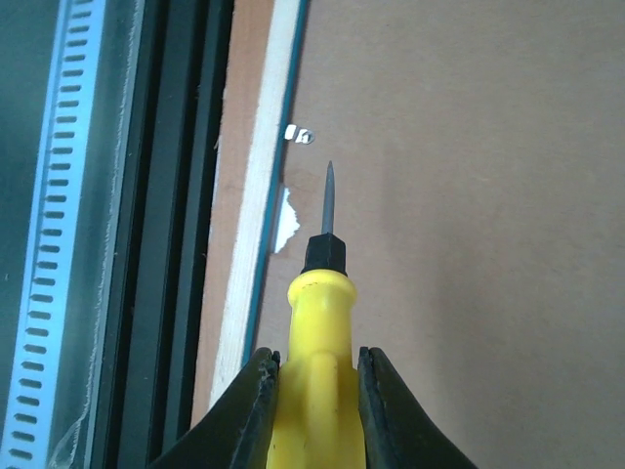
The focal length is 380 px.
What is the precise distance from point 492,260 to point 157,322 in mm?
190

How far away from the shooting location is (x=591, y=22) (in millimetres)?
187

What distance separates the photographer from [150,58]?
0.25m

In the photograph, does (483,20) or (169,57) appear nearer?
(483,20)

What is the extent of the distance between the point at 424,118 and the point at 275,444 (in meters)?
0.17

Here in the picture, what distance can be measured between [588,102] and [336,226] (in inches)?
5.43

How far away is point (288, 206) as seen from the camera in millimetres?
217

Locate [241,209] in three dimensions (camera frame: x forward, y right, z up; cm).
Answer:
(22.5, -4.1, 1.4)

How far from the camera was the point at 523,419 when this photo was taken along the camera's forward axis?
0.18m

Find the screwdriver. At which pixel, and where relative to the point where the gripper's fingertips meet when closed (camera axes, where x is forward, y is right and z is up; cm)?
[317,332], offset (-0.2, 0.0, 0.8)

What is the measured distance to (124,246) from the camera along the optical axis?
0.787ft

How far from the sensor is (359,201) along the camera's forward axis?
20.7 cm

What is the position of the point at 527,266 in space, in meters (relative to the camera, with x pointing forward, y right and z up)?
(0.184, 0.105, -0.016)

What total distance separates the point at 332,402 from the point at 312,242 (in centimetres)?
5.3

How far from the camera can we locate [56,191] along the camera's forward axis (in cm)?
25.6

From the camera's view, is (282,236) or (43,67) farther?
(43,67)

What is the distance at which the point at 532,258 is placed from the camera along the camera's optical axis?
184 millimetres

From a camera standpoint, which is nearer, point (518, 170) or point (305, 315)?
point (305, 315)
